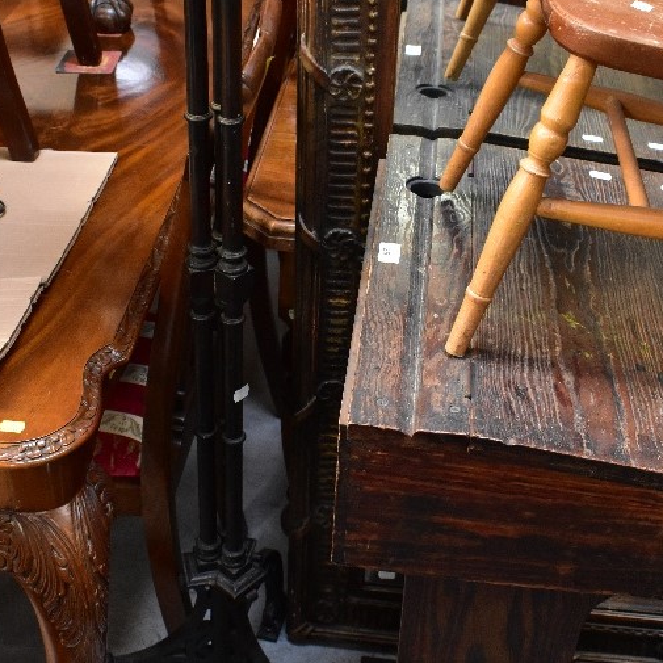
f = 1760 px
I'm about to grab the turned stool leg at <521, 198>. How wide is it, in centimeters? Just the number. 3
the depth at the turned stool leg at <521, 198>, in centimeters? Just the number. 145
